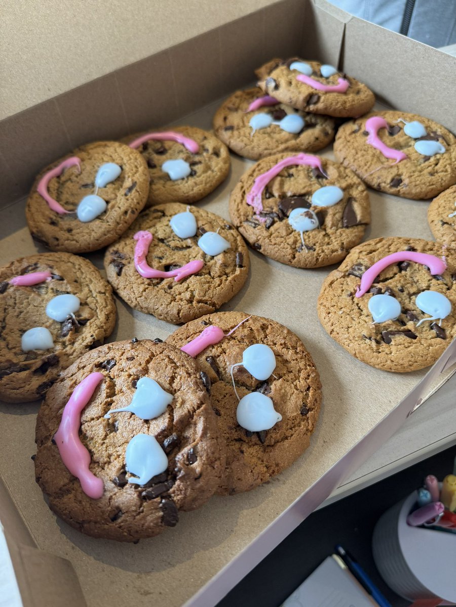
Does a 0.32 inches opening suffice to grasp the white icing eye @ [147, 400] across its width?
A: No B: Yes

A: No

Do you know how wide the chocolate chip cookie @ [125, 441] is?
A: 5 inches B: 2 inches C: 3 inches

C: 3 inches

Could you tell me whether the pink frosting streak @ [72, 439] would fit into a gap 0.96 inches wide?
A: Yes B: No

A: Yes

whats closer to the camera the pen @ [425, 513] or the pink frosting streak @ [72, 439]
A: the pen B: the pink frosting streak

B: the pink frosting streak

